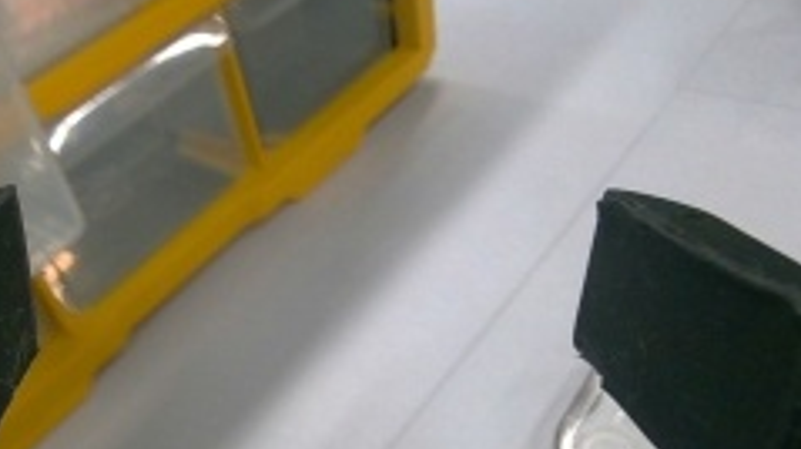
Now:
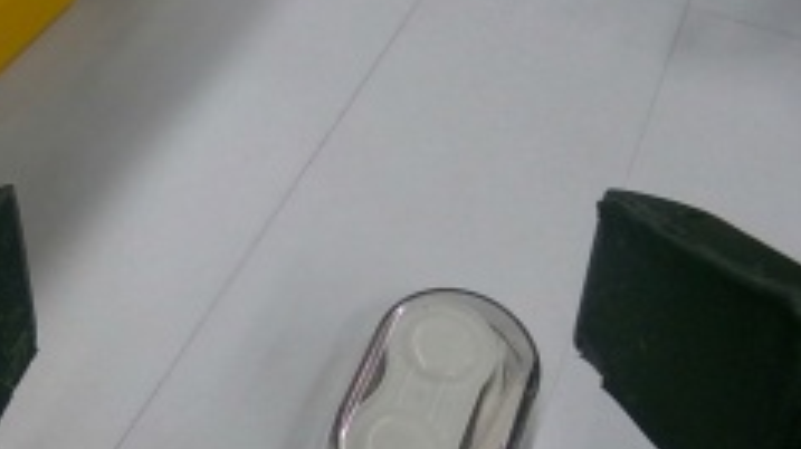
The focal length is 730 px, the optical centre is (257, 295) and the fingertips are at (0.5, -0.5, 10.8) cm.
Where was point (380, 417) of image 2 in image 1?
[597, 432]
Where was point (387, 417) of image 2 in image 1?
[602, 432]
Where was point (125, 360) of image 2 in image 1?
[394, 390]
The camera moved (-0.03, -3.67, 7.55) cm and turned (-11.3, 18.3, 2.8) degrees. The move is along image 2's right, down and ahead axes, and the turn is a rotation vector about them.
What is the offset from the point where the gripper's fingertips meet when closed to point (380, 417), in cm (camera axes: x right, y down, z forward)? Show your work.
Same point in image 1: (597, 432)
Lens distortion: small
With the camera's turn undone = (597, 432) rotated by (11.3, -18.3, -2.8) degrees = (341, 270)
Disparity in y = 270 - 417 = -147 px
Pixels from centre = 270 - 295 = -25 px
Depth = (focal length * move down - pixels from centre * move ahead) / disparity = (730 * (-3.67) - (-25) * 7.55) / (-147) = (-2679.1 - (-188.75)) / (-147) = -2490.35 / (-147) = 16.9 cm
Right of the camera = (x - centre x) * depth / focal length = (380 - 257) * 16.9 / 730 = 2.8 cm
Down from the camera = (y - centre y) * depth / focal length = (417 - 295) * 16.9 / 730 = 2.8 cm
Offset = (right, down, depth) - fingertips = (2.8, 2.8, 16.9) - (0.5, -0.5, 10.8) = (2.3, 3.3, 6.1) cm
Between the fingers? no
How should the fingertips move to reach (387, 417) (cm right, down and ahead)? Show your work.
Same point in image 1: (602, 432)
Lens distortion: small
With the camera's turn undone = (602, 432) rotated by (11.3, -18.3, -2.8) degrees = (345, 270)
Disparity in y = 270 - 417 = -147 px
Pixels from centre = 270 - 295 = -25 px
Depth = (focal length * move down - pixels from centre * move ahead) / disparity = (730 * (-3.67) - (-25) * 7.55) / (-147) = (-2679.1 - (-188.75)) / (-147) = -2490.35 / (-147) = 16.9 cm
Right of the camera = (x - centre x) * depth / focal length = (387 - 257) * 16.9 / 730 = 3.0 cm
Down from the camera = (y - centre y) * depth / focal length = (417 - 295) * 16.9 / 730 = 2.8 cm
Offset = (right, down, depth) - fingertips = (3.0, 2.8, 16.9) - (0.5, -0.5, 10.8) = (2.5, 3.3, 6.1) cm
Between the fingers? no
